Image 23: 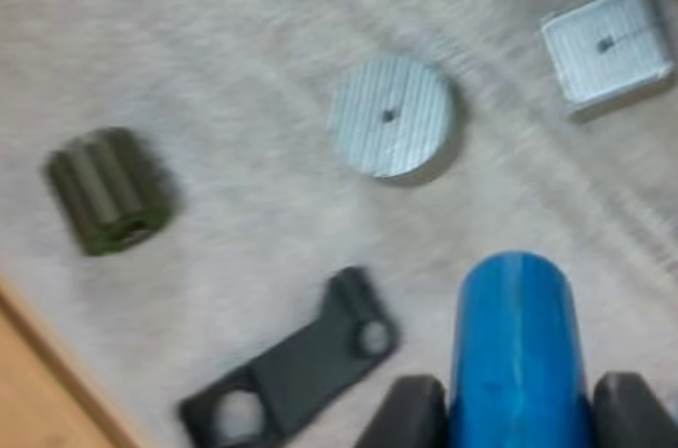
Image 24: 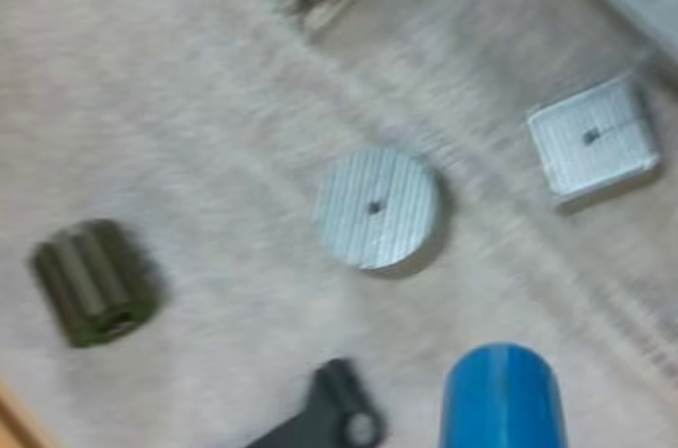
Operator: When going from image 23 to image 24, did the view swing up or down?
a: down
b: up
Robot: b: up
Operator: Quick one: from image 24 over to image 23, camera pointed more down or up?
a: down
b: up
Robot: a: down
